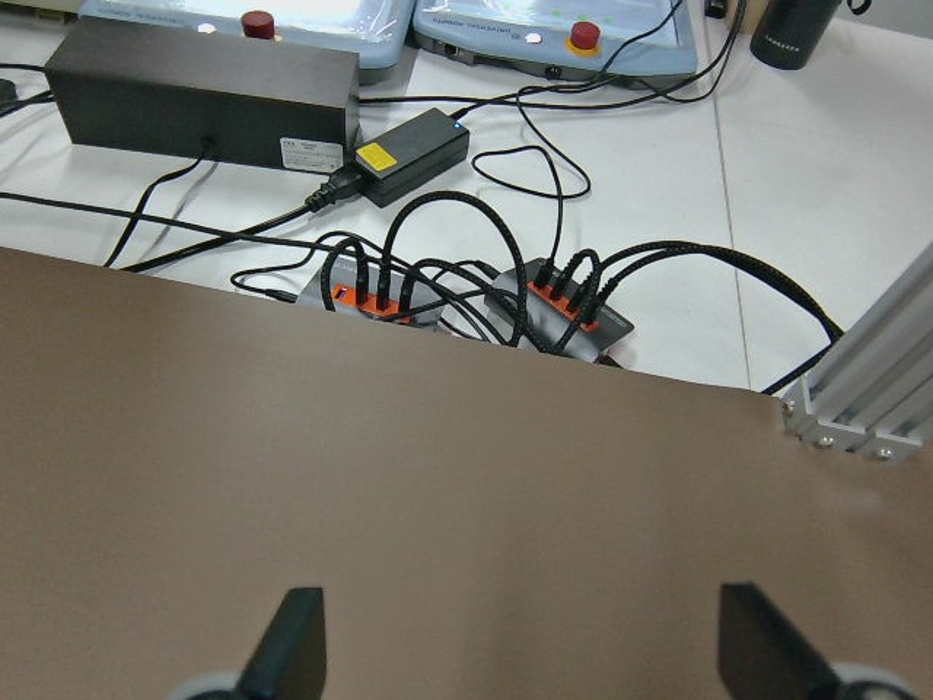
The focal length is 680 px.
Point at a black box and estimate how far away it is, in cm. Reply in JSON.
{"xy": [147, 88], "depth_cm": 49.4}
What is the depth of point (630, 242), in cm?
56.5
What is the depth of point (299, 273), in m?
0.49
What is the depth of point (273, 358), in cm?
37.0
